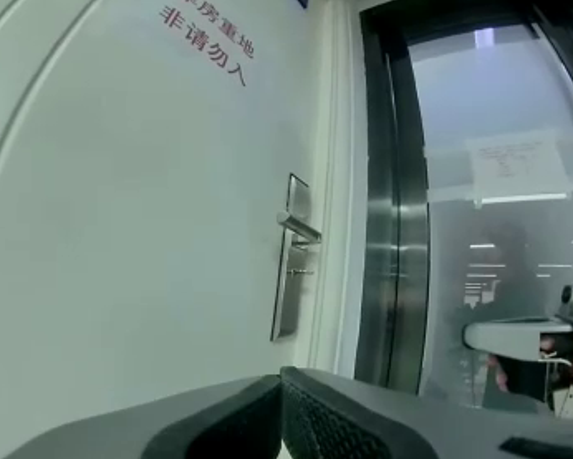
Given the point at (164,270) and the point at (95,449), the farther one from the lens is the point at (164,270).
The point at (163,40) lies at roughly 29.8 cm from the camera.
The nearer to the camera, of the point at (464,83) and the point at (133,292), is the point at (133,292).
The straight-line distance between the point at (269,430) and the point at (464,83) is 134.0 cm.
